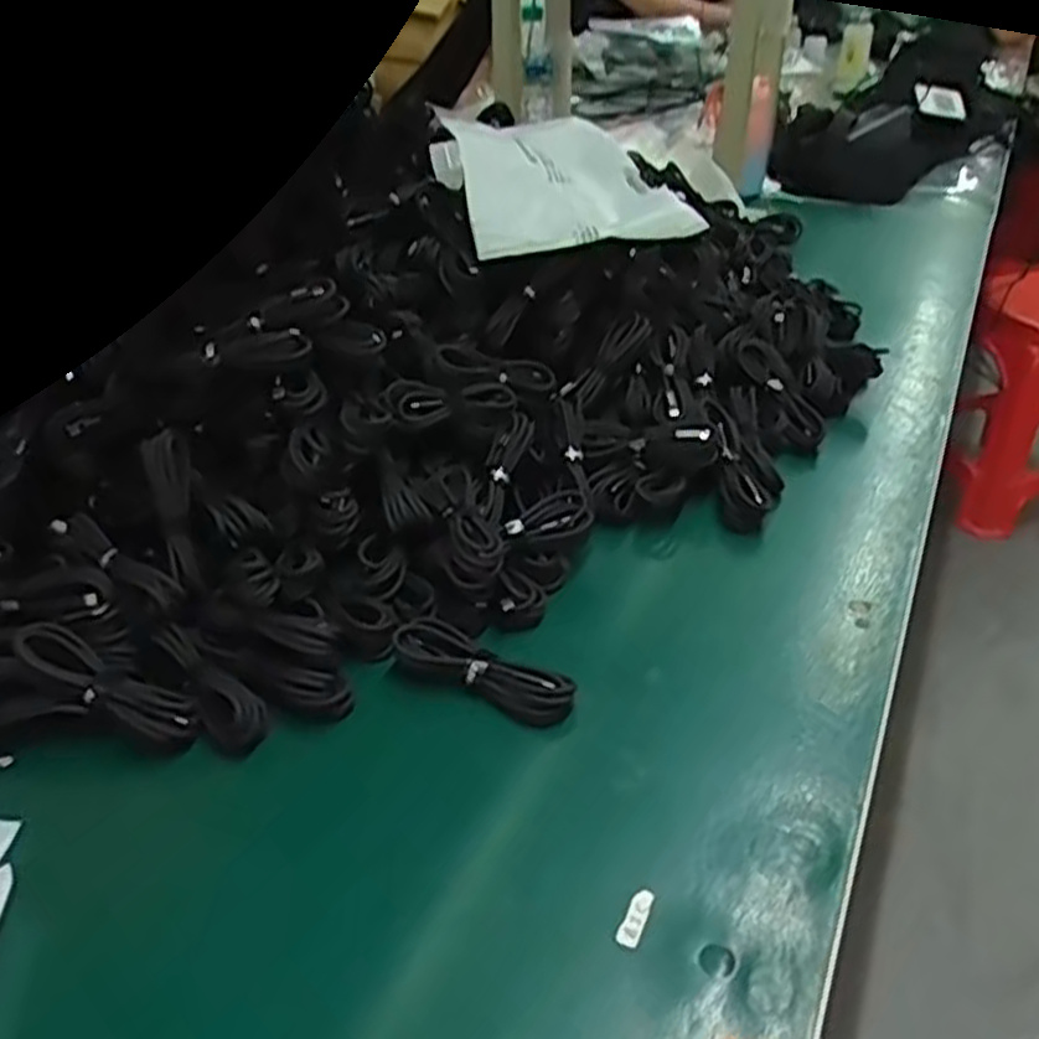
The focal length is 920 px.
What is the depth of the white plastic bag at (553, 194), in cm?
73.4
